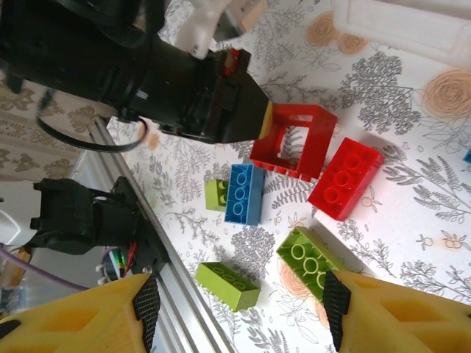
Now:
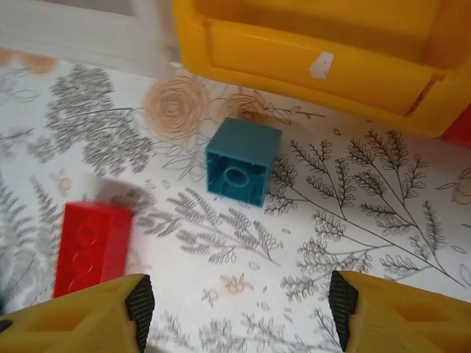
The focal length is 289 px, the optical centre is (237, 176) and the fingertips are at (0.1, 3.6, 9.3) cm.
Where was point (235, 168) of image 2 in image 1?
out of view
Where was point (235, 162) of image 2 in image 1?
out of view
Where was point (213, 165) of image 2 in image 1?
out of view
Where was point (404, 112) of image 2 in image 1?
out of view
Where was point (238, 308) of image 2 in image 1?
[448, 260]
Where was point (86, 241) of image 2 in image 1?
[348, 166]
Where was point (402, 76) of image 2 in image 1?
out of view
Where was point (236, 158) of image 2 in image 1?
out of view
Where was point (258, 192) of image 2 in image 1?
out of view
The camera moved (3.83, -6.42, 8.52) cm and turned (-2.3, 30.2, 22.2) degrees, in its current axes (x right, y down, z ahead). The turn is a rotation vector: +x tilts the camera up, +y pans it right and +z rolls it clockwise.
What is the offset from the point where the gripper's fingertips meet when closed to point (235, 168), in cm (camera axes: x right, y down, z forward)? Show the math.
Same point in image 1: out of view, so can't triangulate
Depth by eye: about 14.1 cm
Right of the camera = (x - centre x) * depth / focal length = (235 - 237) * 14.1 / 289 = -0.1 cm
Down from the camera = (y - centre y) * depth / focal length = (168 - 176) * 14.1 / 289 = -0.4 cm
From the fingertips = (right, down, depth) - fingertips = (-0.1, -0.4, 14.1) - (0.1, 3.6, 9.3) = (-0.2, -4.0, 4.8) cm
Between the fingers? no
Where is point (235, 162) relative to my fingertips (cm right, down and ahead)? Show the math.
Same point in image 1: out of view, so can't triangulate
Depth by eye: about 14.2 cm
Right of the camera = (x - centre x) * depth / focal length = (235 - 237) * 14.2 / 289 = -0.1 cm
Down from the camera = (y - centre y) * depth / focal length = (162 - 176) * 14.2 / 289 = -0.7 cm
From the fingertips = (right, down, depth) - fingertips = (-0.1, -0.7, 14.2) - (0.1, 3.6, 9.3) = (-0.2, -4.3, 4.9) cm
Between the fingers? no
